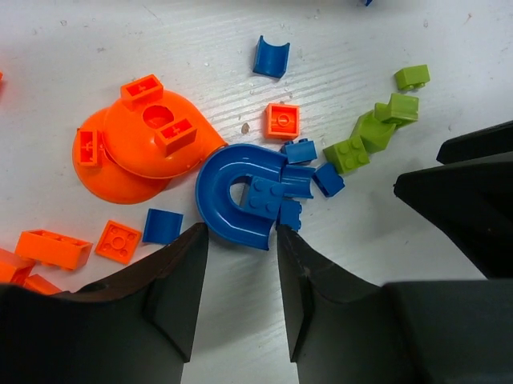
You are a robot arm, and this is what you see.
If this photo were printed as a transparency, would the lime green brick located at (348, 155) appear on the right or left when viewed face-down? Left
Going from the bottom of the image toward the top, which do you get to later: the tiny blue brick located at (163, 226) or the lime green brick located at (348, 155)? The lime green brick
Once the picture is rotated 180 degrees, which would have the larger top-origin y pixel value, the tiny blue brick located at (163, 226) or the lime green brick located at (348, 155)? The lime green brick
To slide the lime green brick located at (348, 155) away from the tiny blue brick located at (163, 226), which way should I push it, left or right, from the camera's view? Right
